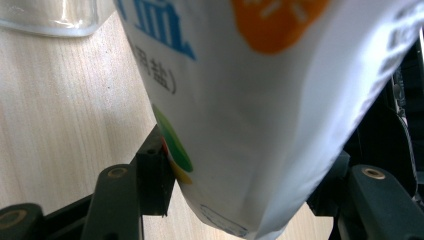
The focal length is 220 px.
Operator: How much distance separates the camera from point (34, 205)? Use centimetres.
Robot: 6 centimetres
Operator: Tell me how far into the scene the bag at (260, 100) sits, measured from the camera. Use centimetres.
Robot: 4 centimetres
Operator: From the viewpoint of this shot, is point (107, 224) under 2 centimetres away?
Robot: nope
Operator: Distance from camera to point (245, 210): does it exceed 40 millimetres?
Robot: yep
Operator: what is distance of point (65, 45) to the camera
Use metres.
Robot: 0.13 metres
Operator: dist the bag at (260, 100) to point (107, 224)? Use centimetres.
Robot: 4 centimetres
